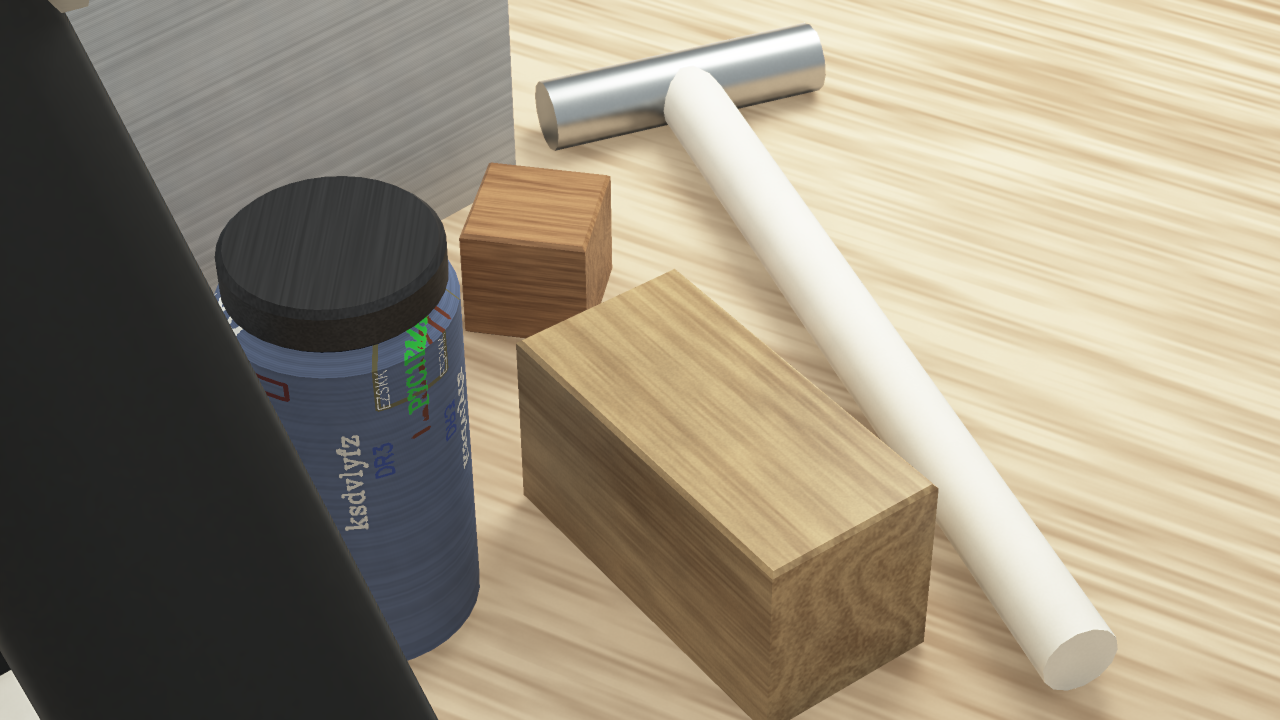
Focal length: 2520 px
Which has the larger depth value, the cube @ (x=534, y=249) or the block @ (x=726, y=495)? cube
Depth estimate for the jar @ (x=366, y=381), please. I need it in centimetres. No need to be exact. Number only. 68
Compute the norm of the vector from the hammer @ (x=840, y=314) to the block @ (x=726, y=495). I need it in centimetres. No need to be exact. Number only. 15
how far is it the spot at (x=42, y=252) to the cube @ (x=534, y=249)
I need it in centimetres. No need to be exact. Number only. 39
